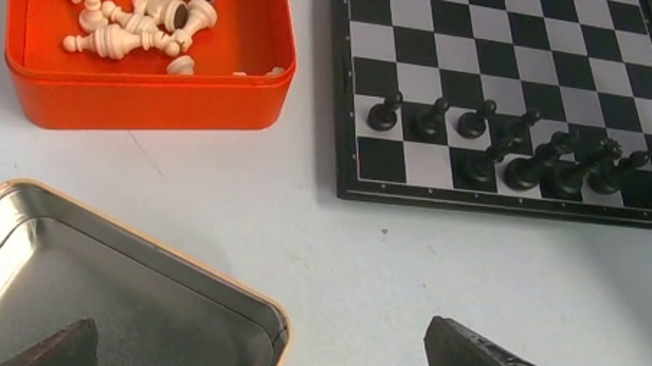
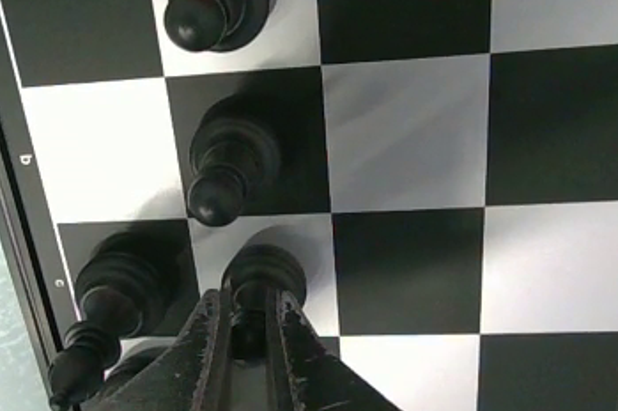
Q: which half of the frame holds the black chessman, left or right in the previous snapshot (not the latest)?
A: right
